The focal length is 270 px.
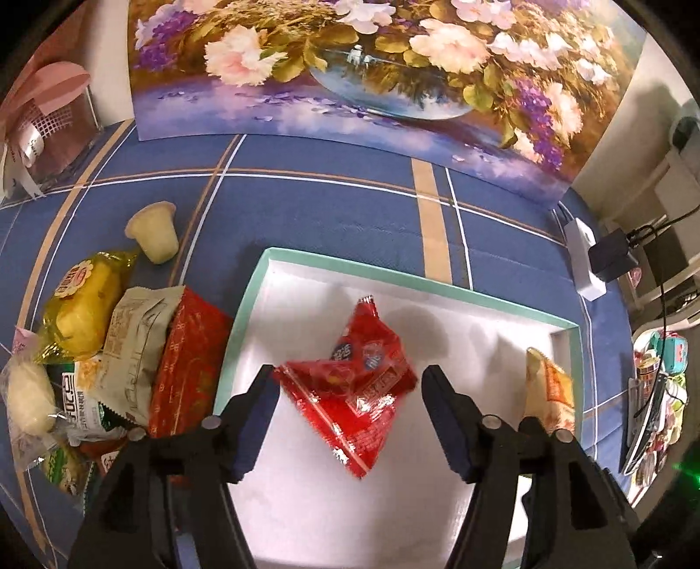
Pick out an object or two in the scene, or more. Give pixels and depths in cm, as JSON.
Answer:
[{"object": "white tray", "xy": [306, 280], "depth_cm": 18.8}, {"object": "red packet", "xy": [354, 385], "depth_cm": 12.9}, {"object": "blue checked worktop", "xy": [332, 215], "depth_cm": 22.2}]

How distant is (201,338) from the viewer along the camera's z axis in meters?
0.132

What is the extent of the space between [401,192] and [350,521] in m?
0.283

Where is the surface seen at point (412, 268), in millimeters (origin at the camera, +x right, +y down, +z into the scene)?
(53, -26, 216)

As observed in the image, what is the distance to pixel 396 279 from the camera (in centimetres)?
18.0

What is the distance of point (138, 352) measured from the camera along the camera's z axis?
4.43 inches

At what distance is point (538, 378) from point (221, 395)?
0.701 ft

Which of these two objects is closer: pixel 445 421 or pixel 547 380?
pixel 445 421

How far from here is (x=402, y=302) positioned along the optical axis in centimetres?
19.7

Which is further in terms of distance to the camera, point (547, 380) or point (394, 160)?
point (394, 160)

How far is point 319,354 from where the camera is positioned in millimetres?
173

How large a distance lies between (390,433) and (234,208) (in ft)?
0.711

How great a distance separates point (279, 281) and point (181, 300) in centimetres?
7.4

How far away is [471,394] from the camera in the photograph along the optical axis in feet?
0.597

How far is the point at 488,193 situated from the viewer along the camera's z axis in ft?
0.916

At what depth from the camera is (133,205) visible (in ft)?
0.630

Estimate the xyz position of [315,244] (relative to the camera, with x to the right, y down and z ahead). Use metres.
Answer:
(-0.026, -0.044, 0.208)

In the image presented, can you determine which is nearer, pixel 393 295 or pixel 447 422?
pixel 447 422
